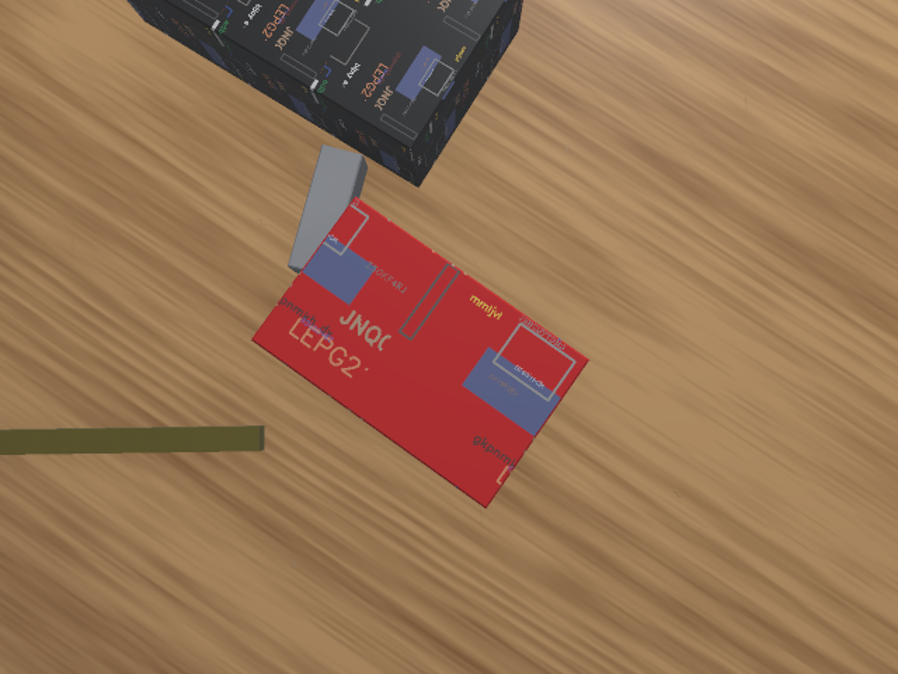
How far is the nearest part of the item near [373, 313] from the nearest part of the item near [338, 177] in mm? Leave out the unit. 5
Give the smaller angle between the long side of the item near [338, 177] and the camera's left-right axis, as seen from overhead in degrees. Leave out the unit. 75
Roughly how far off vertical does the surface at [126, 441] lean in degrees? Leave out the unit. 90
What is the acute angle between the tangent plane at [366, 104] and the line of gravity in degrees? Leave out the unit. 90
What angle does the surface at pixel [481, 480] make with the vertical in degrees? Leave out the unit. 90
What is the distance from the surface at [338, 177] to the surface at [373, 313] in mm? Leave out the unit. 102
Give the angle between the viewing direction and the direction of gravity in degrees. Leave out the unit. 4
